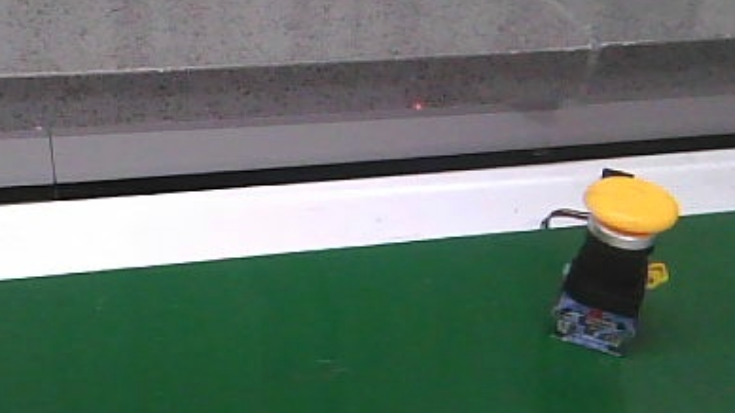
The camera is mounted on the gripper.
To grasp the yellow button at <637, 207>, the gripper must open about 38 mm.
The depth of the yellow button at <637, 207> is 405 mm.
